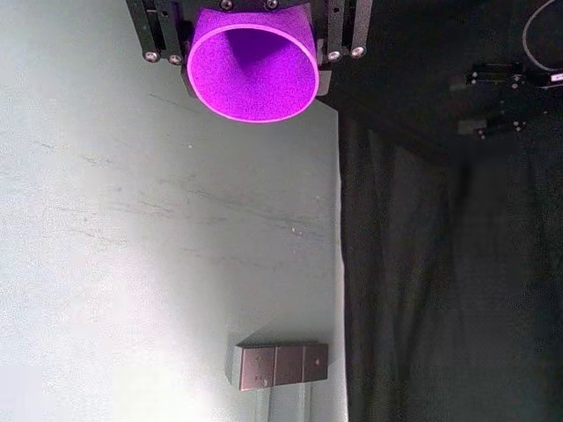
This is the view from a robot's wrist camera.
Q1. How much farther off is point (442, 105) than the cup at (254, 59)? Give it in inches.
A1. About 18.6 inches

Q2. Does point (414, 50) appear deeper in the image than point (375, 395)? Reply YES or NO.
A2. NO

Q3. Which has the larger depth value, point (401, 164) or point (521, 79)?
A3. Point (401, 164)

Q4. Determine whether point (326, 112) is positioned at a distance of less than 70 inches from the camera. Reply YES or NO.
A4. YES

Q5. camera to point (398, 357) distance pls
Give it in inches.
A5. About 35.2 inches

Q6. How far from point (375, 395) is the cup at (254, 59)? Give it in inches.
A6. About 37.8 inches

